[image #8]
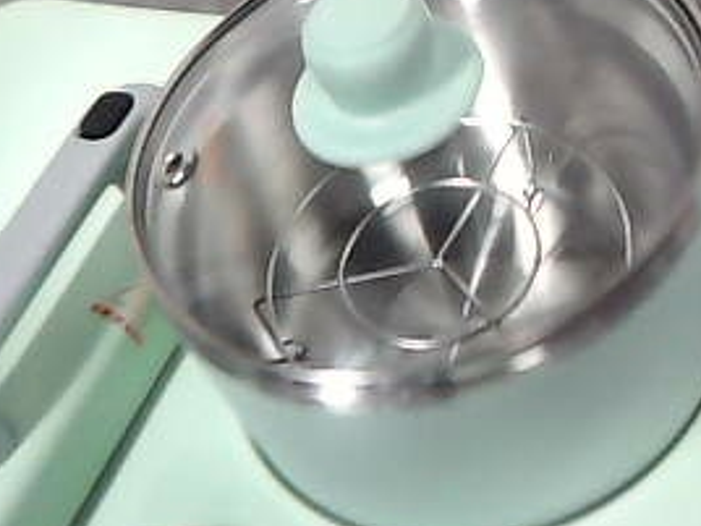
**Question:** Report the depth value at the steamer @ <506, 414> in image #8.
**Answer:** Maybe 28.8cm.

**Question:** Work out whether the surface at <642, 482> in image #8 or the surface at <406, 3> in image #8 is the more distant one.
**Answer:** It's the surface at <642, 482> in image #8.

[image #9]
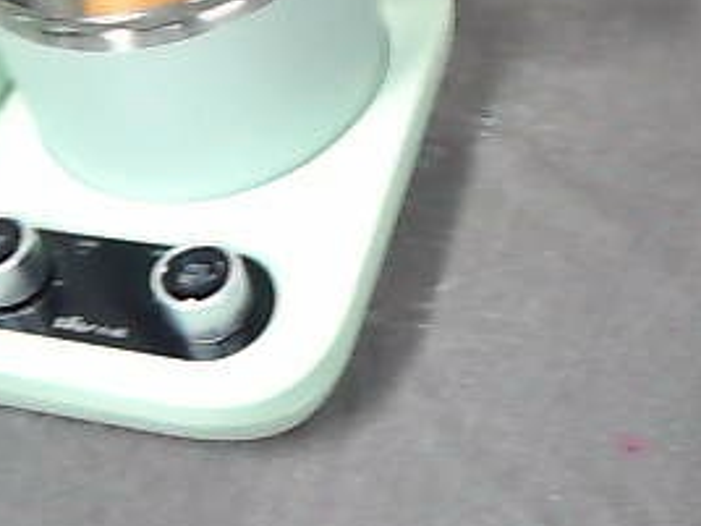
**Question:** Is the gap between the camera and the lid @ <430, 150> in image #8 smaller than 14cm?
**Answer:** No.

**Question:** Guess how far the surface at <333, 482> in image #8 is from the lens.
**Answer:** Looks like 32.7cm.

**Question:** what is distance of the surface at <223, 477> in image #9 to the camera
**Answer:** That's 44.3cm.

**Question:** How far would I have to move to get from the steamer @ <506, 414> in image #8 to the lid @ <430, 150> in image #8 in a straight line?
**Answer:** 7.2cm

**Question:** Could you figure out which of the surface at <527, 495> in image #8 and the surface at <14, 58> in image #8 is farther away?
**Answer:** The surface at <14, 58> in image #8 is farther.

